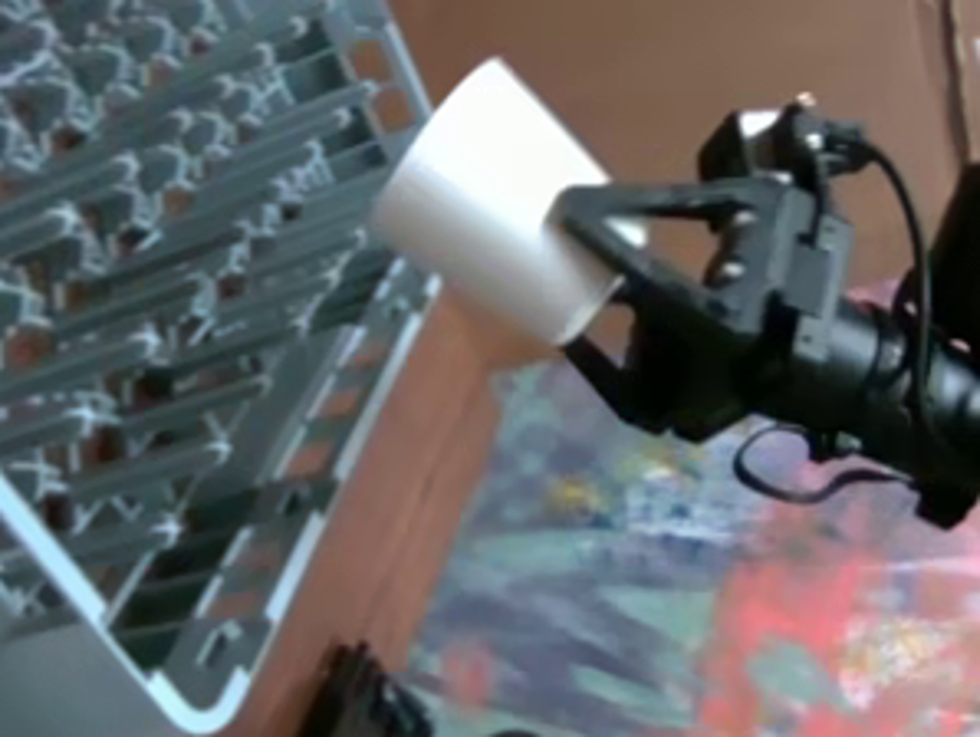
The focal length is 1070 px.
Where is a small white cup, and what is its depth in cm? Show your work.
Pixel: (494, 159)
Opposite edges: (462, 292), (568, 133)
Span in pixels = sqrt((568 - 462)^2 + (292 - 133)^2) = 191 px
True span: about 6.6 cm
Distance from the camera = focal length * true span / span in pixels = 1070 * 6.6 / 191 = 37.0 cm
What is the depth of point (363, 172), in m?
0.708
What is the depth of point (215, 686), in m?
0.399
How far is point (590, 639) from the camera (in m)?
1.151
